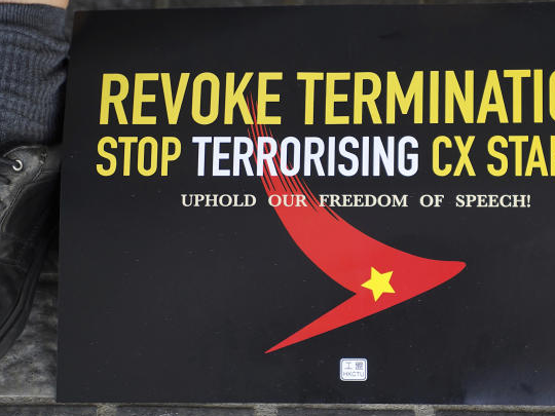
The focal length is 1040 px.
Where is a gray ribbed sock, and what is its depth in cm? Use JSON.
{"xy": [11, 73], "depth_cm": 72.9}
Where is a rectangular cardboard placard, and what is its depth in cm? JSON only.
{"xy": [354, 206], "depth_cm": 73.2}
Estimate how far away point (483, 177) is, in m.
0.73
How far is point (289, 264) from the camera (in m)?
0.73
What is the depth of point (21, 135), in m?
0.74
